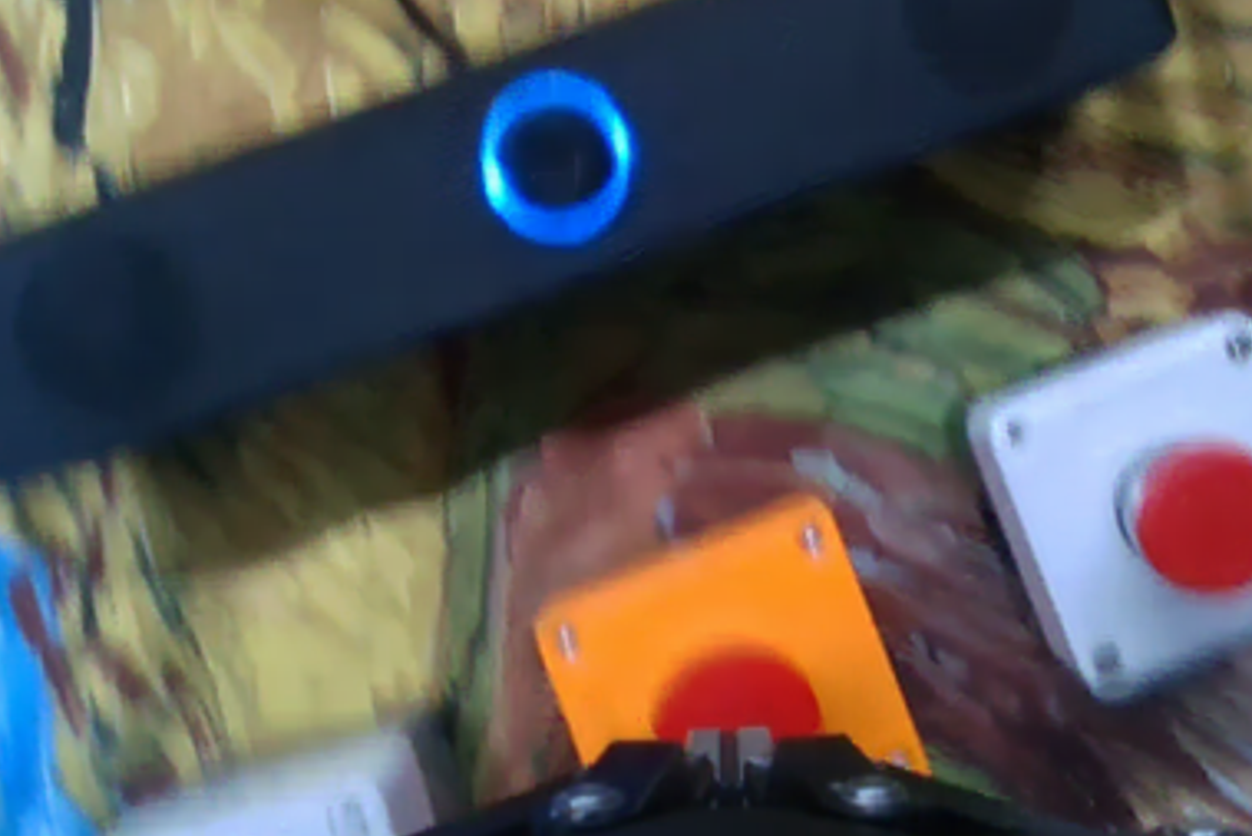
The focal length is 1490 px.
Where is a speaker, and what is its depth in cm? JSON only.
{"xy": [933, 28], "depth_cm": 37.1}
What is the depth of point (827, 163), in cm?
37.0
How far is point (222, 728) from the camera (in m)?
0.415
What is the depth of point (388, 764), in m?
0.351
